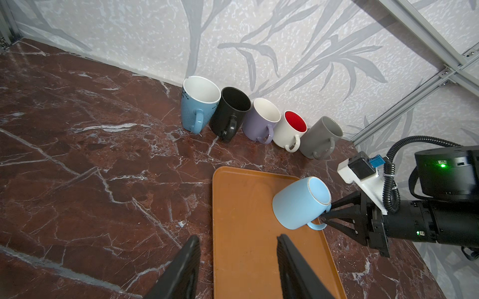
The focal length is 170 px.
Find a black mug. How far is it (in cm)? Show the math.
Location: (223, 114)
Edge pixels: (216, 134), (240, 90)
Span in the image = sqrt((240 - 216)^2 + (134 - 90)^2) = 50 px
Real span ≈ 12.4 cm
Depth = focal length * real span / span in the image = 170 * 12.4 / 50 = 42.2 cm
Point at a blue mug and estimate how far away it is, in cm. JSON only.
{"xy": [200, 92], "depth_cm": 39.9}
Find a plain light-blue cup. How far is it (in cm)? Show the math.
Location: (301, 201)
Edge pixels: (272, 203), (330, 203)
Span in the image = 330 - 272 = 58 px
Real span ≈ 11.7 cm
Depth = focal length * real span / span in the image = 170 * 11.7 / 58 = 34.3 cm
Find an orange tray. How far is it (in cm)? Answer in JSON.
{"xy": [247, 226], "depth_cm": 33.6}
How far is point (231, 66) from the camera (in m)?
0.511
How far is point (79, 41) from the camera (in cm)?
41.9
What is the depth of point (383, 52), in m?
0.531
